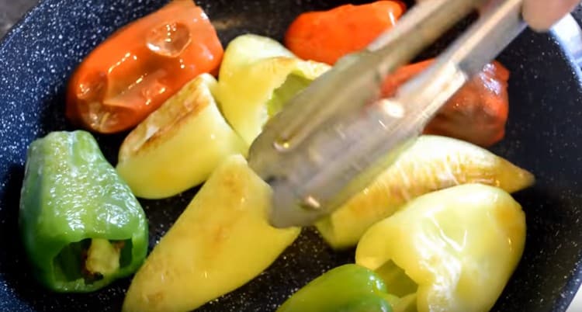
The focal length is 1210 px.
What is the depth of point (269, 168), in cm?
48.0
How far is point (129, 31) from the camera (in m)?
0.606
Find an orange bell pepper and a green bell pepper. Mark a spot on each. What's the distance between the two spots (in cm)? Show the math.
Orange bell pepper: at (465, 105), depth ≈ 57.8 cm
Green bell pepper: at (77, 215), depth ≈ 52.7 cm
Difference in the image plane ≈ 18.4 cm
Depth difference = 57.8 - 52.7 = 5.1 cm
Total distance = √(difference in the image plane² + depth difference²) = √(18.4² + 5.1²) = 19.1 cm
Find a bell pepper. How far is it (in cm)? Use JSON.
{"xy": [418, 182], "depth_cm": 55.7}
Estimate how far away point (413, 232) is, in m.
0.527
